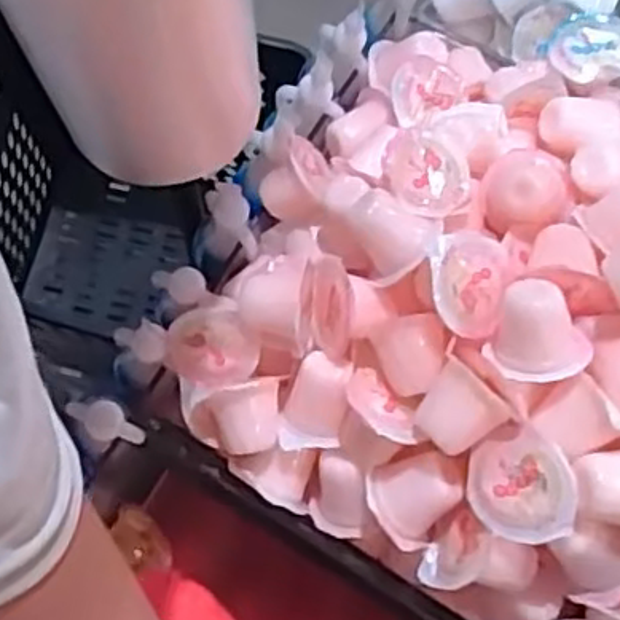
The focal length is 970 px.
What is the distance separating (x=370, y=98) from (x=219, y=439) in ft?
0.73

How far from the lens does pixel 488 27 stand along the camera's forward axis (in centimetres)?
62.3

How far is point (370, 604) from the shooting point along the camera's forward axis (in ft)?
2.10

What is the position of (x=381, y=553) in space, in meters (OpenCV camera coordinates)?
(0.036, 0.123, 0.523)

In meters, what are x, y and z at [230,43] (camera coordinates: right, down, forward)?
(-0.033, -0.111, 0.391)

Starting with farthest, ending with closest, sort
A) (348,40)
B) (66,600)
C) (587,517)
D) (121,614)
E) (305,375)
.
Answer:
(348,40), (305,375), (587,517), (121,614), (66,600)

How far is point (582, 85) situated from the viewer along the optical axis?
55.8cm

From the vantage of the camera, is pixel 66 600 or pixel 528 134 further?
pixel 528 134

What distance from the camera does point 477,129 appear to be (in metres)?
0.53

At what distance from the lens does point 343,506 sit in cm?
52.4

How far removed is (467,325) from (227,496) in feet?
0.80

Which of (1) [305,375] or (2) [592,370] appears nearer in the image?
(2) [592,370]

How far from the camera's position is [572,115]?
1.745 feet

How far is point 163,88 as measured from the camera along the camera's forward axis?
0.41 meters

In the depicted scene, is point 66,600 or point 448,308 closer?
point 66,600

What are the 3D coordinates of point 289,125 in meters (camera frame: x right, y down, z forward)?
(-0.012, -0.104, 0.537)

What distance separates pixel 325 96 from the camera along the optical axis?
0.56 m

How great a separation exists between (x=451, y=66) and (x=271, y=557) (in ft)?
1.08

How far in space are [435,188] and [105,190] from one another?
105.0 centimetres

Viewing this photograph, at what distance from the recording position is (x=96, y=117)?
0.43 metres

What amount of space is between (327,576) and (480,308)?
242mm

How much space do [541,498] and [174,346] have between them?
7.76 inches

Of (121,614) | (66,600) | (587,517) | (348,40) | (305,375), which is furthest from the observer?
(348,40)
